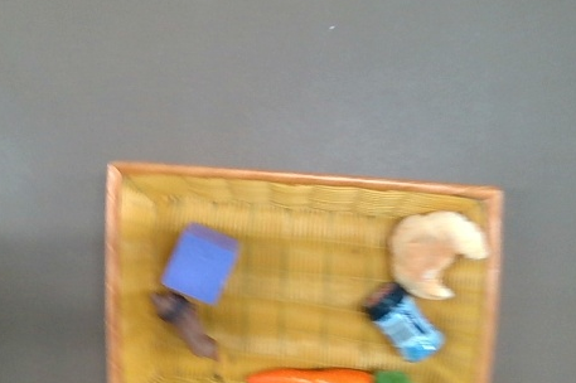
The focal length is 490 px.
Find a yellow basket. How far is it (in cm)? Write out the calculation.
Location: (311, 233)
Edges: (107, 295), (495, 324)
Size in the image = sqrt((495 - 107)^2 + (324 - 295)^2) = 389 px
Real size ≈ 39.7 cm
Distance from the camera = focal length * real size / size in the image = 490 * 39.7 / 389 = 50.0 cm
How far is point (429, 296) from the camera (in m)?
0.51
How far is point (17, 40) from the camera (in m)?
0.55
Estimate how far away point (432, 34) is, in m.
0.51
